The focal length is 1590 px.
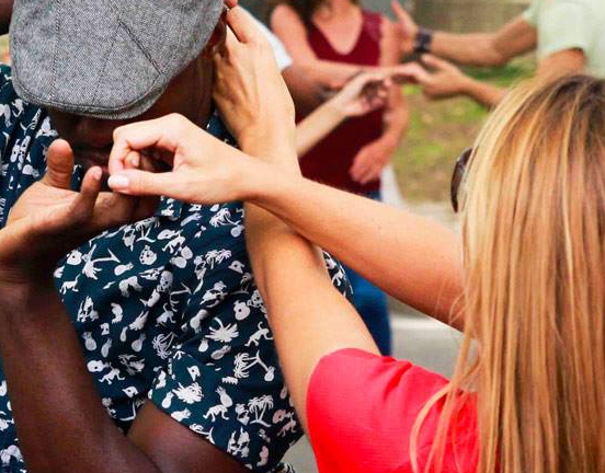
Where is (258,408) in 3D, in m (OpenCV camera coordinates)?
(-0.05, 0.20, 1.82)

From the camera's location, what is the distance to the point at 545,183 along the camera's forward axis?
1557mm

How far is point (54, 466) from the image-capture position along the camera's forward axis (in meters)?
1.64

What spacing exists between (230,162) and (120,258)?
304 millimetres

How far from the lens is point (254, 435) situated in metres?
1.81

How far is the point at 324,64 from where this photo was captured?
20.5 ft

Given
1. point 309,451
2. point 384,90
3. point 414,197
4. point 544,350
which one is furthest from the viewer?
point 414,197

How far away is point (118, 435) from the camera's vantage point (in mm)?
1680

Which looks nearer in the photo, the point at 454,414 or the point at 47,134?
the point at 454,414

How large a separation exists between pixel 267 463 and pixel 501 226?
1.46 feet

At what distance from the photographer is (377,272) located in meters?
1.77

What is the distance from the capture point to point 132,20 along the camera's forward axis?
1727mm

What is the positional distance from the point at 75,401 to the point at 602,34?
16.6 feet

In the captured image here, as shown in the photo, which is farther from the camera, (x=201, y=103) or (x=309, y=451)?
(x=309, y=451)

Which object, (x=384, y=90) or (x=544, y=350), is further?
(x=384, y=90)

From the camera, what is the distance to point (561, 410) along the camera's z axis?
1528 mm

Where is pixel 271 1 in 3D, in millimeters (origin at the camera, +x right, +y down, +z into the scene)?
(-132, -990, 6731)

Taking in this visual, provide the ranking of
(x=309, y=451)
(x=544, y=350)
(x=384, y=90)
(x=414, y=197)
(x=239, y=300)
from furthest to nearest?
(x=414, y=197)
(x=309, y=451)
(x=384, y=90)
(x=239, y=300)
(x=544, y=350)

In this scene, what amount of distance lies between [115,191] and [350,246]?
0.28m

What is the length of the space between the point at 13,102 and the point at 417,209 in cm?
906

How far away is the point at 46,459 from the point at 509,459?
1.57 ft

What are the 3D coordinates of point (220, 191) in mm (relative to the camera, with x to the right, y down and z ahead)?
(-85, -47, 1648)

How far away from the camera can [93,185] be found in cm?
157
